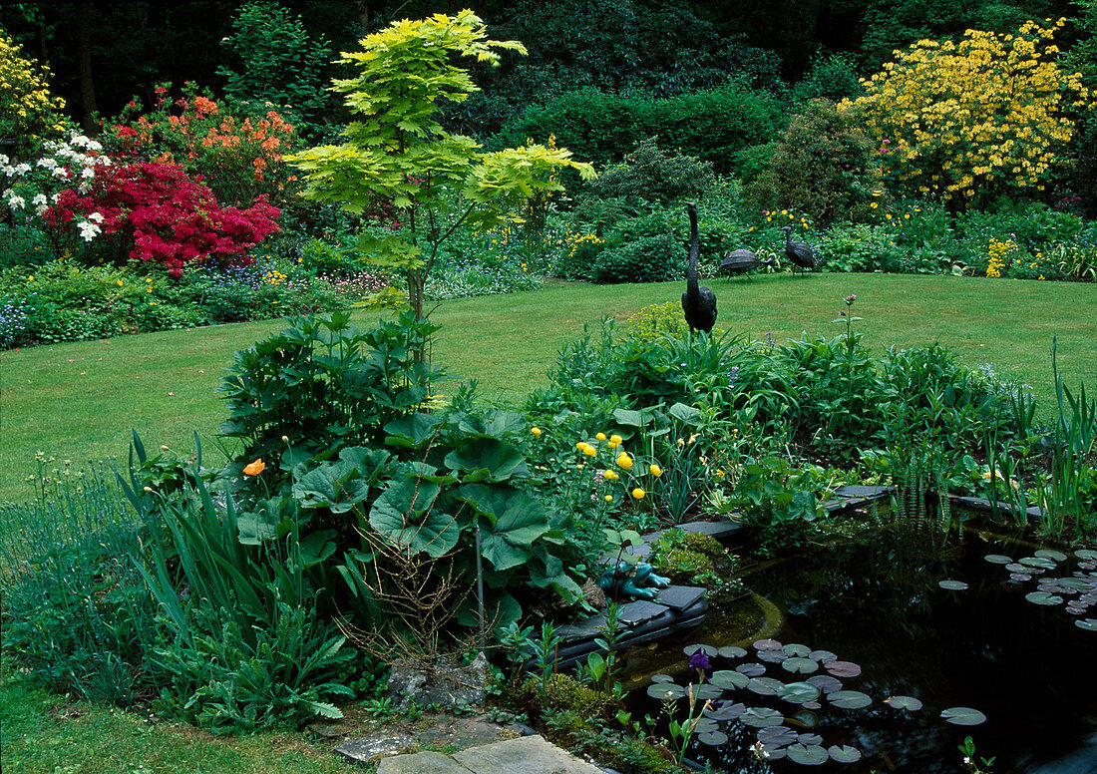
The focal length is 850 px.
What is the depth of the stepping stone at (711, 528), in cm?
403.9
